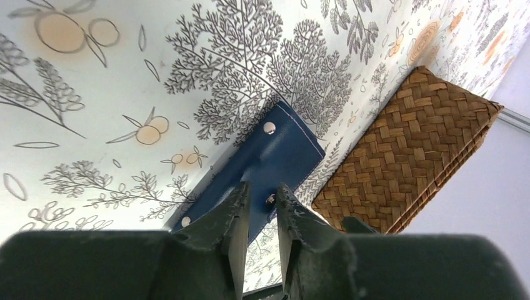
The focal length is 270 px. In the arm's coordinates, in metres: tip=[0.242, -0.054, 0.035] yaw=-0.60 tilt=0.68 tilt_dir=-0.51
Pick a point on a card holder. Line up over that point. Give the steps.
Card holder: pixel (280, 153)
Where the gripper would land: (244, 168)
Error right in the picture ≈ 0.024 m
Error up in the picture ≈ 0.001 m
Picture right, in the arm's axes = (cos(yaw), sin(yaw)) = (cos(-0.60), sin(-0.60)) = (0.825, -0.565)
Picture up, in the arm's axes = (-sin(yaw), cos(yaw)) = (0.565, 0.825)
Move = error right × picture right + error up × picture up = 0.024 × (0.825, -0.565) + 0.001 × (0.565, 0.825) = (0.020, -0.013) m
New position = tip + move = (0.242, -0.054) + (0.020, -0.013) = (0.262, -0.067) m
Length of the move = √(0.020² + (-0.013)²) = 0.024 m
Lined up to begin with (within 0.02 m)? 0.024 ≥ 0.02, so no
